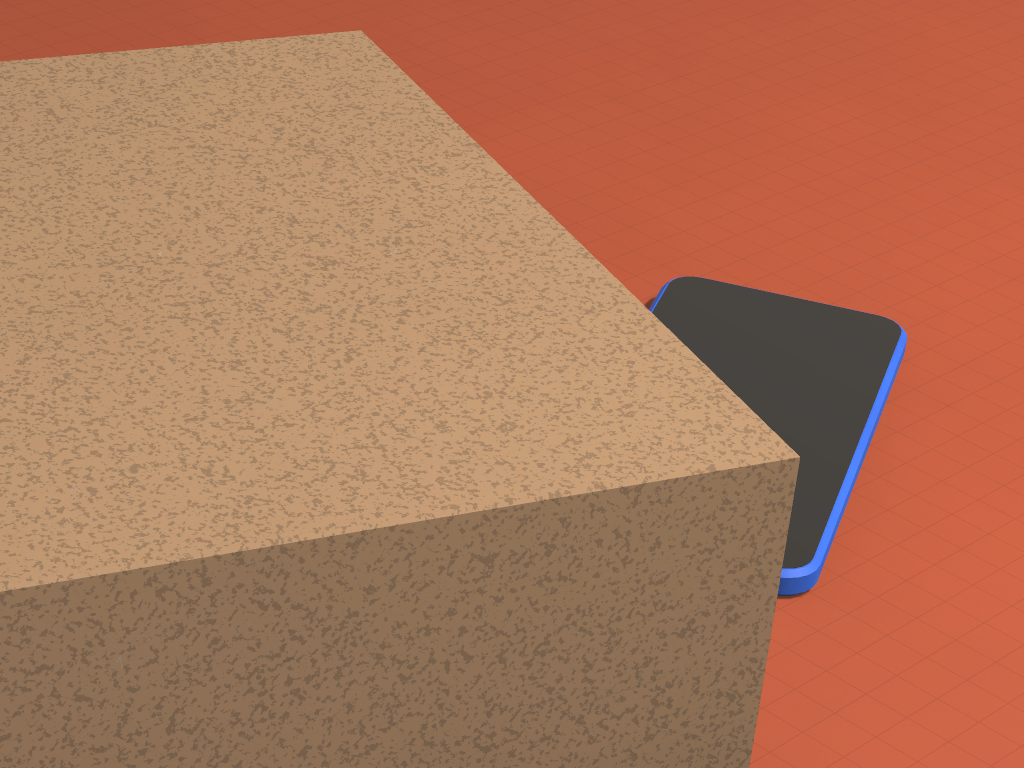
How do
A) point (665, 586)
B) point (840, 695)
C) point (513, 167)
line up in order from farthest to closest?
1. point (513, 167)
2. point (840, 695)
3. point (665, 586)

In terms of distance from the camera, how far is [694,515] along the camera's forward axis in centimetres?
55.4

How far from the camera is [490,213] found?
0.65 m

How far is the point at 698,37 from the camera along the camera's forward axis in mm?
1031

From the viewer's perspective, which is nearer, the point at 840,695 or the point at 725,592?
the point at 725,592

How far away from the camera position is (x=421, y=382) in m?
0.57

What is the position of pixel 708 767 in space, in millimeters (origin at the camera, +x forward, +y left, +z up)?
(591, -42, -83)

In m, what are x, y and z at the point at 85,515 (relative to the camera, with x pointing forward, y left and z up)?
(0.514, 0.080, -0.025)

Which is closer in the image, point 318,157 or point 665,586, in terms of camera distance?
point 665,586

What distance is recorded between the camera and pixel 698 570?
562mm

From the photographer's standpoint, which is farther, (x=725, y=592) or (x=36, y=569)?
(x=725, y=592)

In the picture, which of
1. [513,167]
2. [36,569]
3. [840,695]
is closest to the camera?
[36,569]

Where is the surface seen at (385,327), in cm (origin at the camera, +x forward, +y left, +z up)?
(59.0, 2.7, 1.2)

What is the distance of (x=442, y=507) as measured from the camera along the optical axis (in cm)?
52.8

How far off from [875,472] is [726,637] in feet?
0.63

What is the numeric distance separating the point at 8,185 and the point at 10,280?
0.158 feet

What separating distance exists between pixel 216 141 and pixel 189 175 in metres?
0.02

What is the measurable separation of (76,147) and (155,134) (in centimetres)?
2.1

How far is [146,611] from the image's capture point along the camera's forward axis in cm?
50.6

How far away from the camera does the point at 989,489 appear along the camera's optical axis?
75.3 centimetres

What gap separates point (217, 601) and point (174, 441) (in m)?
0.04

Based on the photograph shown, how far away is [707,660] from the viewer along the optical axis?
57.5 cm

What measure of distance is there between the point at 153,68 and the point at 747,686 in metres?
0.23
